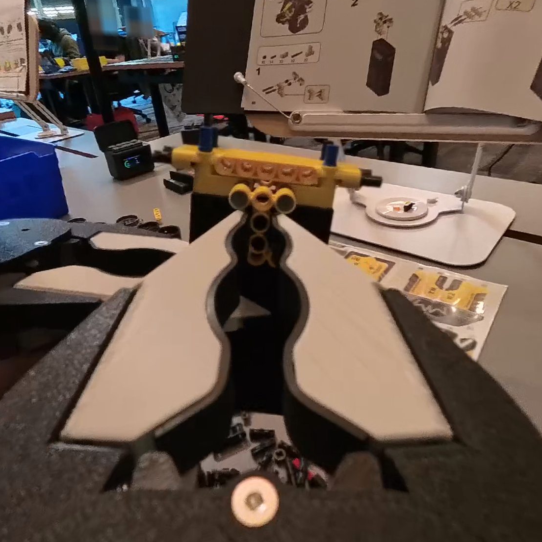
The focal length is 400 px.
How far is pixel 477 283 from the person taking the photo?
36.7 centimetres

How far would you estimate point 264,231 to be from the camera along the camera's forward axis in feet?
0.47

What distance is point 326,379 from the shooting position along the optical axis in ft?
0.25

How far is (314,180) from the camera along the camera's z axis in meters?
0.14

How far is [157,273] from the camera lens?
0.331 feet

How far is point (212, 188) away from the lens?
14.4 centimetres

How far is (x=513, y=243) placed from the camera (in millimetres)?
420

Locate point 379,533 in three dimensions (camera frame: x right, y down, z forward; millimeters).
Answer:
(14, 32, 51)

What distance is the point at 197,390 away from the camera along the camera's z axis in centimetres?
7.2

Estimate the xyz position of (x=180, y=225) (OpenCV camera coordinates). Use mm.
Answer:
(-120, -63, 522)

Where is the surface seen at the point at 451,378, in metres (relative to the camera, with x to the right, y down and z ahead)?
(0.034, 0.020, 0.076)

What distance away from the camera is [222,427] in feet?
0.24
